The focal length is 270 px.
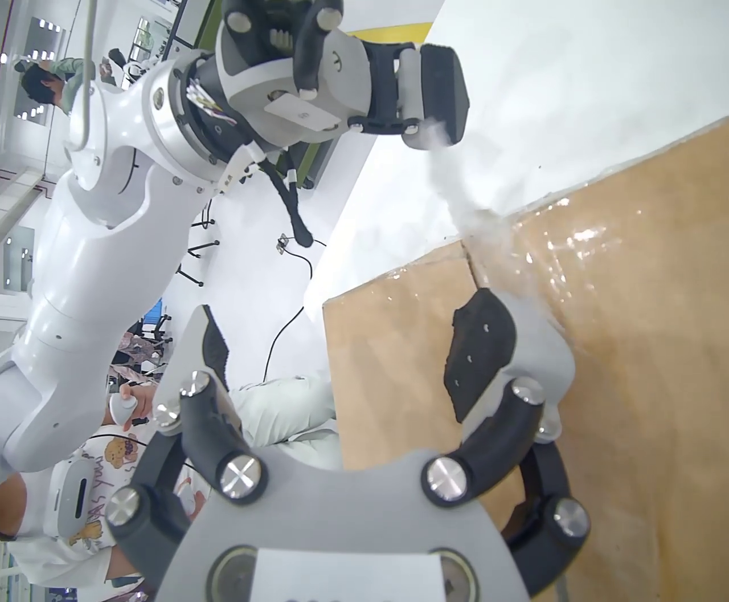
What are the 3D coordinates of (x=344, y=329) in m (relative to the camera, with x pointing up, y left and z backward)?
(-0.028, 0.006, -0.189)

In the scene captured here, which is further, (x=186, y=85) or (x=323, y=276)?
(x=323, y=276)

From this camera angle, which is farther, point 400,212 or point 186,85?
point 400,212

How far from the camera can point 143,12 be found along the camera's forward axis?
12.884ft

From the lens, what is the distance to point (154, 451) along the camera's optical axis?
0.229ft

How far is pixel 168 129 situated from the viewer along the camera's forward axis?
0.492ft

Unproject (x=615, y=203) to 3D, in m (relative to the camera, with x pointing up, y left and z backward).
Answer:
(0.030, -0.093, -0.086)

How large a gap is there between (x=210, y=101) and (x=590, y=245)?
0.589ft

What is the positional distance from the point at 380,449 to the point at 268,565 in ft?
0.402

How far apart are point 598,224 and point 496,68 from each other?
312 millimetres

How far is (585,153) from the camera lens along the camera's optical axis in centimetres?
22.5

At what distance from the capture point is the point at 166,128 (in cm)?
15.0

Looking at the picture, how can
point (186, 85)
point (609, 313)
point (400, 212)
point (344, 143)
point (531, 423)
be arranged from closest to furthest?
1. point (531, 423)
2. point (609, 313)
3. point (186, 85)
4. point (400, 212)
5. point (344, 143)

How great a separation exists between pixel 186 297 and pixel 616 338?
389.1 cm

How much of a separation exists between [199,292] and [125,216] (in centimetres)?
316.7

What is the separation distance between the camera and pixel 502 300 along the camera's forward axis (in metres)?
0.089

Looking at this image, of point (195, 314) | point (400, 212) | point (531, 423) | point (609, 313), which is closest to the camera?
point (531, 423)

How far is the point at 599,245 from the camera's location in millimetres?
90

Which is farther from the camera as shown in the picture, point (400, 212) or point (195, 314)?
point (400, 212)

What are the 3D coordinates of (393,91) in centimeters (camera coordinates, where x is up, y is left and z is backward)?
(11.2, -2.4, -14.9)

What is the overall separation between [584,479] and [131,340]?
165.80 inches

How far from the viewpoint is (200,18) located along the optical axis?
1.210 metres

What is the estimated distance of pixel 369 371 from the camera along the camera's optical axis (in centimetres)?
16.9
